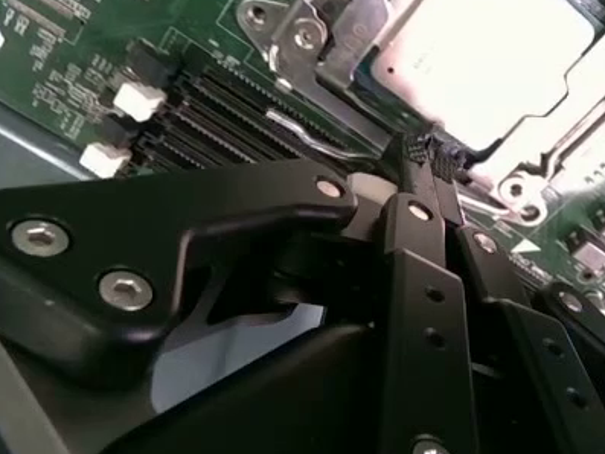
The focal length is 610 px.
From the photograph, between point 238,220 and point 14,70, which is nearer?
point 238,220

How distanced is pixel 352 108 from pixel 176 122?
46 mm

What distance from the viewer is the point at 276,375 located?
7.8 cm

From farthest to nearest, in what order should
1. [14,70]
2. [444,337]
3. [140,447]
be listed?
[14,70]
[444,337]
[140,447]

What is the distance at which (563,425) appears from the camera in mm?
76

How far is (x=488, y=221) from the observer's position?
0.17 metres

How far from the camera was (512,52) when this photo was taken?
13.8cm

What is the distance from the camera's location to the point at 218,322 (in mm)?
108

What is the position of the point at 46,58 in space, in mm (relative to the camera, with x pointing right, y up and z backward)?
(-66, 44, -162)

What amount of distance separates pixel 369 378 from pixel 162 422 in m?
0.03

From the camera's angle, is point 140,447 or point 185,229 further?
point 185,229

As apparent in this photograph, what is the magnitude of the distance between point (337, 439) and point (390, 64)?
0.10 meters

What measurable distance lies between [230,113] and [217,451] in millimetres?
109

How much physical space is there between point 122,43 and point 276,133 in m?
0.04

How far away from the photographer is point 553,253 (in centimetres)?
17.9

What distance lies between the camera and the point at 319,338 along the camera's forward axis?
0.287 feet

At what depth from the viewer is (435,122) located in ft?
0.49

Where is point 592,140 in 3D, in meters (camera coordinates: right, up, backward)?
(0.076, 0.022, -0.150)

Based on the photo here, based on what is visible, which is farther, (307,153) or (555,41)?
(307,153)

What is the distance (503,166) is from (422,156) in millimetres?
26

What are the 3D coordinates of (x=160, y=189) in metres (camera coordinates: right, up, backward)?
(-0.021, 0.006, -0.095)

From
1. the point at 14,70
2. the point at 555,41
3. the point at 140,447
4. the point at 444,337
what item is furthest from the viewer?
the point at 14,70

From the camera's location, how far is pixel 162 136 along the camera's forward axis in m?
0.16
